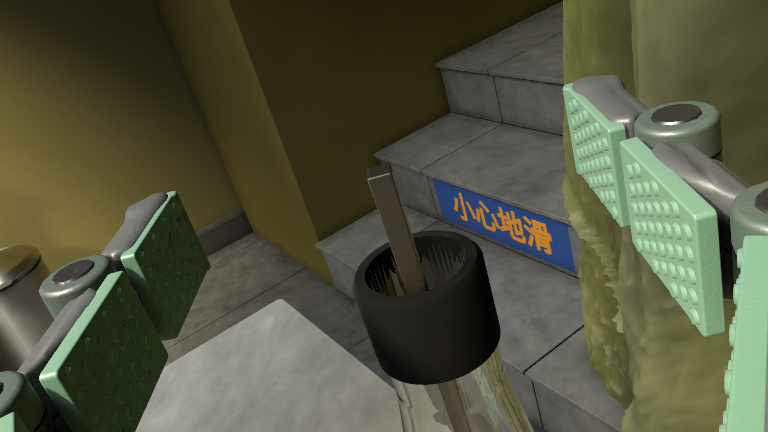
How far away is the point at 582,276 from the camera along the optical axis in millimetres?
1219

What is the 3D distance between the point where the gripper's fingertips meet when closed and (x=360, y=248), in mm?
1695

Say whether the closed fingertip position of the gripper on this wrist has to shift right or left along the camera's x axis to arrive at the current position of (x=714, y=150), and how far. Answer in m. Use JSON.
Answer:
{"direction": "right", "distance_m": 0.065}

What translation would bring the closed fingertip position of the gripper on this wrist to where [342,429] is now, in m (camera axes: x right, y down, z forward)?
(-0.025, 0.139, 0.273)

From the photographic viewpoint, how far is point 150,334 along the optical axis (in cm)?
15.2

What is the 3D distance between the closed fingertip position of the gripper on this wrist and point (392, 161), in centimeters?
174.3

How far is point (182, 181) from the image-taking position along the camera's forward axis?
2.339 metres

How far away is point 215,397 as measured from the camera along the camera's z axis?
50.7 cm

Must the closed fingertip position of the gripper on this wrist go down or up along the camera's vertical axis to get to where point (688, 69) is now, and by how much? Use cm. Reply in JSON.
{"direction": "up", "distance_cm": 13.8}

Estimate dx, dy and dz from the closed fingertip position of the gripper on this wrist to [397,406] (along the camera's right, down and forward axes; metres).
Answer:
(0.010, 0.125, 0.277)

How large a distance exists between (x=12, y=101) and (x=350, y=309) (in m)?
1.142

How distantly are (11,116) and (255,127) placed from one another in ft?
2.378

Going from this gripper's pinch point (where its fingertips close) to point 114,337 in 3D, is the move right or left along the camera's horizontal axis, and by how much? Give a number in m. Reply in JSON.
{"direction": "left", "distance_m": 0.051}

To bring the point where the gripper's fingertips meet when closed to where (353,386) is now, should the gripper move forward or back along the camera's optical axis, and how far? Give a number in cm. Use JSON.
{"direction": "forward", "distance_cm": 30.6}

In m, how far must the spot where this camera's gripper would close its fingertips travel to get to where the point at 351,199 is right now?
1.816

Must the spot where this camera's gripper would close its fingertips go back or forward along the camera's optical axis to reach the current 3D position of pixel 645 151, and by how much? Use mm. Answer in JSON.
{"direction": "back", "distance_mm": 41}

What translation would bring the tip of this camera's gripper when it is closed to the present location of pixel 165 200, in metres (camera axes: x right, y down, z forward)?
(-0.054, -0.001, 0.007)

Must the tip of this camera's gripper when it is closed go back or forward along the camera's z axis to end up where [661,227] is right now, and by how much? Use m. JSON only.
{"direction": "back", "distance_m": 0.047}

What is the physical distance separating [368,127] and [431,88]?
237 millimetres

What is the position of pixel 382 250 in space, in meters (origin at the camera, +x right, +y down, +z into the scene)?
(0.000, 0.011, 0.226)
